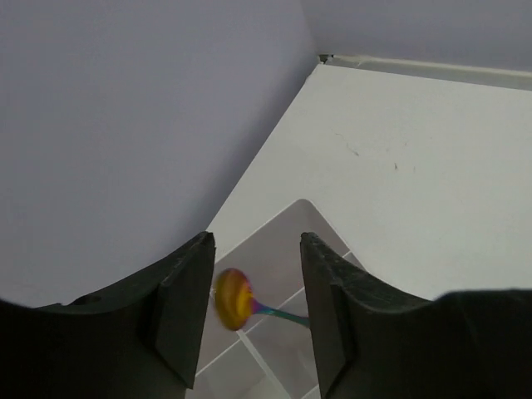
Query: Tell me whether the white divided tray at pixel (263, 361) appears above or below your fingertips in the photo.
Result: Below.
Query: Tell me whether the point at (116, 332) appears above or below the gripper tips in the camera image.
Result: Below.
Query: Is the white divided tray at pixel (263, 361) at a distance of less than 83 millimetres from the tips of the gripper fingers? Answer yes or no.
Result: No.
